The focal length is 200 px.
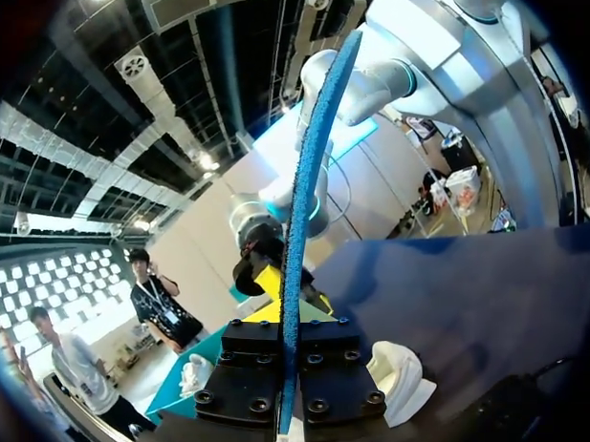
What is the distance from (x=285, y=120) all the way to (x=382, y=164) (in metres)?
1.442

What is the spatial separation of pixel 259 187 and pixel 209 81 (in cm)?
342.7

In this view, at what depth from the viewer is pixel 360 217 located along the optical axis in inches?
93.61

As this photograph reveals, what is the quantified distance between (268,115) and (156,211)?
5.046m

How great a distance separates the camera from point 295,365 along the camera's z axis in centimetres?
7.2

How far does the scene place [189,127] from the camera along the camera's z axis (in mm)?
4399

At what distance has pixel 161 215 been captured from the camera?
6113mm

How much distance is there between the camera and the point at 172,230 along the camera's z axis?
2.167 metres

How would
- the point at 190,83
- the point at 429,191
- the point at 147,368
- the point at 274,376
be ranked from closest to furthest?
the point at 274,376 → the point at 429,191 → the point at 190,83 → the point at 147,368

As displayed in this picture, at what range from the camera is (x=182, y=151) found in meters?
4.879

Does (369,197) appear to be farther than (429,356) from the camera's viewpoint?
Yes

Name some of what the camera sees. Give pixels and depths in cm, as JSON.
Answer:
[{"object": "insole", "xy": [307, 200], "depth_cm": 7.1}, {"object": "shoe", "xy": [398, 372], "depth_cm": 16.0}]

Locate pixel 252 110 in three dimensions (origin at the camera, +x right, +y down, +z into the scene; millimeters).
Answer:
(-1227, -3285, 5254)

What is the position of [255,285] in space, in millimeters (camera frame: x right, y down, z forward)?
(-65, 109, 321)

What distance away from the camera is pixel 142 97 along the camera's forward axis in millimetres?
2320

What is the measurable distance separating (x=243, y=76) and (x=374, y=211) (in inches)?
166.04

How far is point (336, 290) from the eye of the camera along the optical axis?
2.194 ft

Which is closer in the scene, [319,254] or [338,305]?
[338,305]
